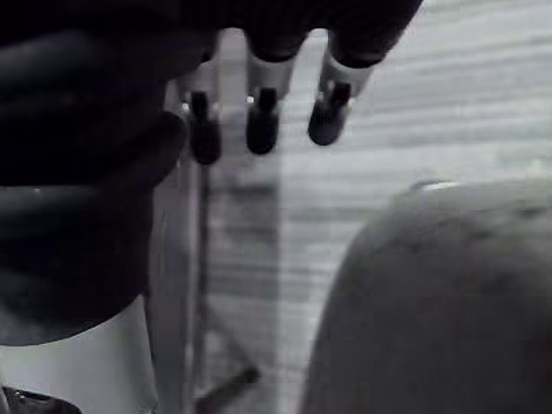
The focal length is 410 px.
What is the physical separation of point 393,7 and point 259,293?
61.0 cm

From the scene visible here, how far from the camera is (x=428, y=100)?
54.8 centimetres

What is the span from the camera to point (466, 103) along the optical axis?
528 millimetres

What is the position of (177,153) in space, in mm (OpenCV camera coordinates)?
(-17, -9, 70)

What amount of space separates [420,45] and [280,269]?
384 millimetres

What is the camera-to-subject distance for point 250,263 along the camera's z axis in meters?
0.68

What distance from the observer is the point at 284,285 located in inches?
25.32

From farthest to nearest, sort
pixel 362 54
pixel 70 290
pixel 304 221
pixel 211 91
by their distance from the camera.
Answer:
pixel 304 221 > pixel 211 91 > pixel 362 54 > pixel 70 290

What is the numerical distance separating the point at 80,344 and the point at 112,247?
0.60 inches

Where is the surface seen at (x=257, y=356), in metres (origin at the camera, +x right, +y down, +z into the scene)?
(-0.031, 0.244, 0.666)

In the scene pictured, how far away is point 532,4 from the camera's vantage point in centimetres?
49.8

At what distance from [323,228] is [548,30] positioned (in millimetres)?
378

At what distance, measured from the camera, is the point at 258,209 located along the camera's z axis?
668 millimetres

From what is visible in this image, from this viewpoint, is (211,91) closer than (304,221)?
Yes

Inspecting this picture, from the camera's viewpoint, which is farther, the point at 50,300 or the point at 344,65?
the point at 344,65

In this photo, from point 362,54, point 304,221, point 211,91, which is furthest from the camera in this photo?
point 304,221

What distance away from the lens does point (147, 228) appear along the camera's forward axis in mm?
71

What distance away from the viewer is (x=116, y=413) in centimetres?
9.2

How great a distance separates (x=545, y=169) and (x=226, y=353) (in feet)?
1.80

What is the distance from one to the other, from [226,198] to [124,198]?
0.64m

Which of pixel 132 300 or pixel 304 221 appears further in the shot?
pixel 304 221

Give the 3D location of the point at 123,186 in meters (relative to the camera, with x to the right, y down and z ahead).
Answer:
(-0.024, -0.003, 0.064)

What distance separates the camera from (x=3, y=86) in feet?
0.16
